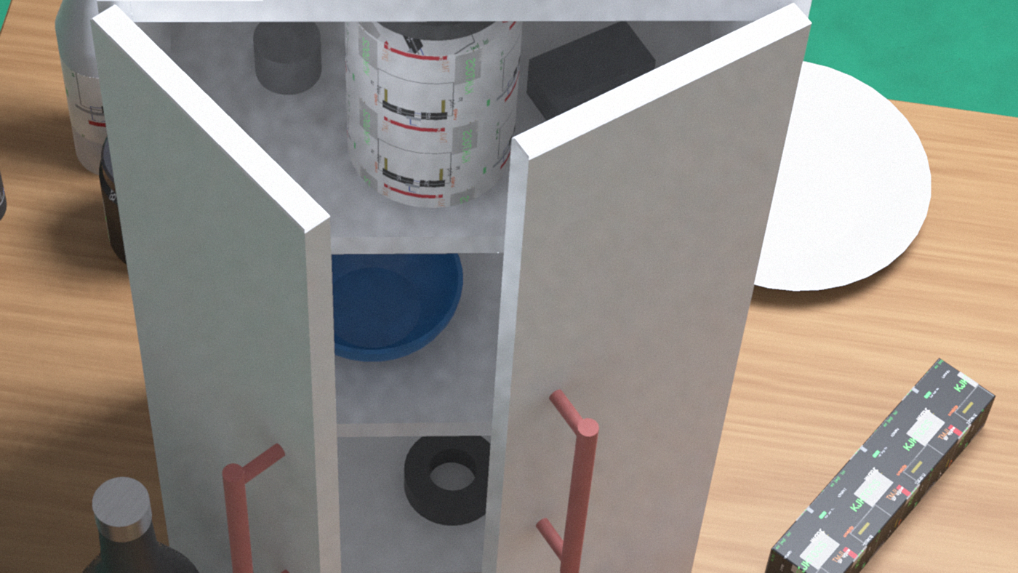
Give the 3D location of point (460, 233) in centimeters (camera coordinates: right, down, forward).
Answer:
(-2.5, -2.8, 130.7)

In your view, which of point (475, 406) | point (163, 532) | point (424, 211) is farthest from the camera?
point (163, 532)

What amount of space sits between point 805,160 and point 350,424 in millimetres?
518

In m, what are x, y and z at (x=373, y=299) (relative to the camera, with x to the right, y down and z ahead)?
(-0.082, 0.008, 1.504)

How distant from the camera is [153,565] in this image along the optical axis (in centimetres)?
135.7

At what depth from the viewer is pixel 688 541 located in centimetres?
155.8

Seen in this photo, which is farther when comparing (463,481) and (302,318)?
(463,481)

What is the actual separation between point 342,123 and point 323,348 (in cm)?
22.0

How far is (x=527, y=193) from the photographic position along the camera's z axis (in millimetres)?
1121

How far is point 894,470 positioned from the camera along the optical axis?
5.399 feet

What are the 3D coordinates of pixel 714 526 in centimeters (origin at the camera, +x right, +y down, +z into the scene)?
(13.7, 16.1, 166.3)

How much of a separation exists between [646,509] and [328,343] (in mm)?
377

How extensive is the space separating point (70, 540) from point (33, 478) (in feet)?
0.18

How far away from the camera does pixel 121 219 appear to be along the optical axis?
1262 mm

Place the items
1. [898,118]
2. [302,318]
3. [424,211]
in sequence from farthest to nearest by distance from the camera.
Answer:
1. [898,118]
2. [424,211]
3. [302,318]

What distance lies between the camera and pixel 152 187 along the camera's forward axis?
119.6cm

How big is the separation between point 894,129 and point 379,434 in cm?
55.1

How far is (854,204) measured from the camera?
5.951 feet

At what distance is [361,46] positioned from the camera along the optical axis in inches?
48.23

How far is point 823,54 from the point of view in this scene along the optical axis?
269.3 centimetres

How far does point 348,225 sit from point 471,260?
0.23 metres

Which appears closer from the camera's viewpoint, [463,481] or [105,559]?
[105,559]

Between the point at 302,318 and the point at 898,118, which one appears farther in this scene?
the point at 898,118
